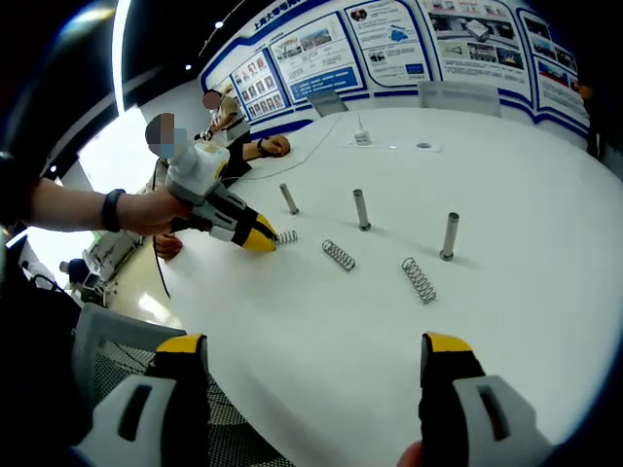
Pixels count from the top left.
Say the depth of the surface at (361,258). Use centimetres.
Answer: 24.1 centimetres
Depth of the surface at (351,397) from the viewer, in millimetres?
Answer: 132 millimetres
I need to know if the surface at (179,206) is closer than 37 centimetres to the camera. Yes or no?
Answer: yes
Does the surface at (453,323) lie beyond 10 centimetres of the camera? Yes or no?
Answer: yes
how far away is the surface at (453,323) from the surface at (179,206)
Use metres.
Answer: 0.328 metres
